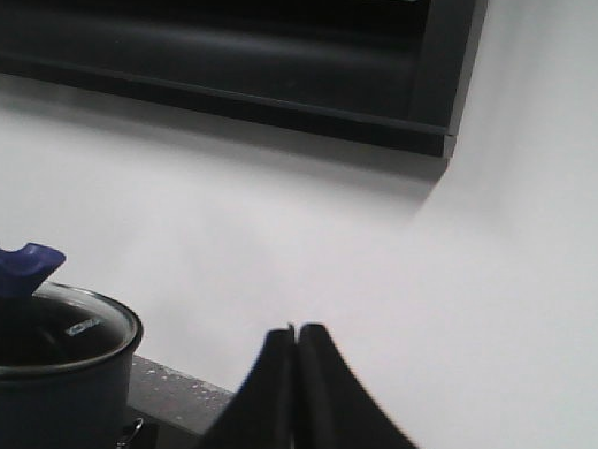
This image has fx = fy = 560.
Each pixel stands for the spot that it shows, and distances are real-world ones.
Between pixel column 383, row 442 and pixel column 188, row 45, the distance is 56 cm.
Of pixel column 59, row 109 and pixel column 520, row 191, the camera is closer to pixel column 520, row 191.
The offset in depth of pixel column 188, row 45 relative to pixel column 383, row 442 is 50 cm.
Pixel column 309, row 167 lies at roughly 57 cm from the camera.
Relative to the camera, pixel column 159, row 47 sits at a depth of 59 cm.
